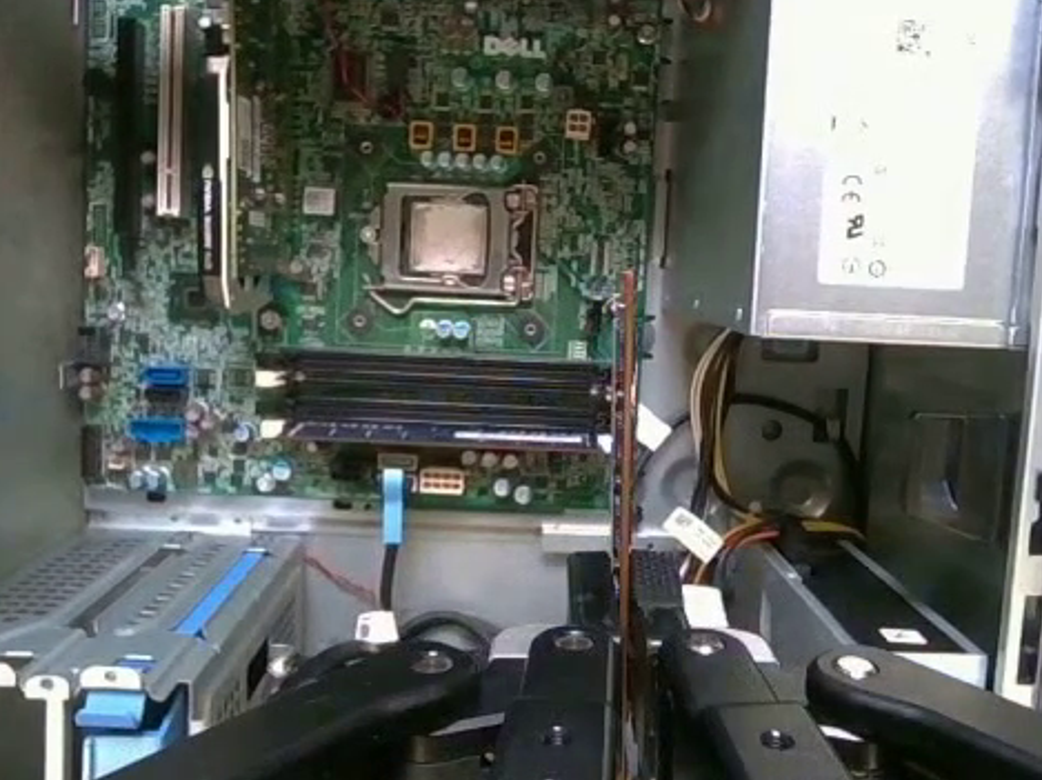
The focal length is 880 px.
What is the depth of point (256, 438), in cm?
38.8
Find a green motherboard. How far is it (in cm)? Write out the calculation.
Position in the image: (438, 147)
Edge pixels: (87, 188), (649, 216)
Apparent size = √((649 - 87)² + (216 - 188)²) = 563 px
Physical size ≈ 24.3 cm
Distance from the camera = focal length × physical size / apparent size = 880 × 24.3 / 563 = 38.0 cm
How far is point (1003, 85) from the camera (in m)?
0.245
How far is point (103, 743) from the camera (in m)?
0.252
